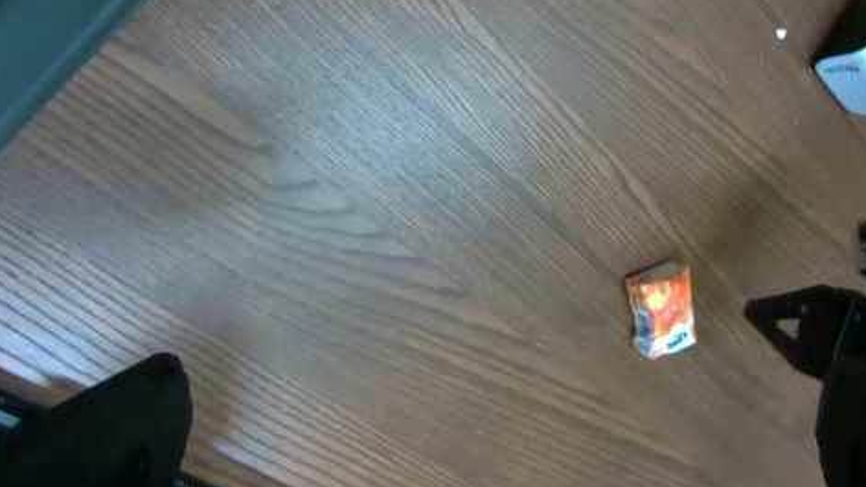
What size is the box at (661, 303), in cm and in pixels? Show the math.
True size ~ 8.1 cm
Endpoints: (656, 265), (668, 354)
Size in the image = sqrt((668 - 656)**2 + (354 - 265)**2) = 90 px
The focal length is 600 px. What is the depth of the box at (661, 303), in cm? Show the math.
Depth = focal length * true size / size in the image = 600 * 8.1 / 90 = 54.0 cm
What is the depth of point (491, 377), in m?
0.48
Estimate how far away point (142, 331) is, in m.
0.37
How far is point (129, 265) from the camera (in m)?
0.36
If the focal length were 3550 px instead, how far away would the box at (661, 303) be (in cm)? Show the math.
Depth = focal length * true size / size in the image = 3550 * 8.1 / 90 = 319.5 cm
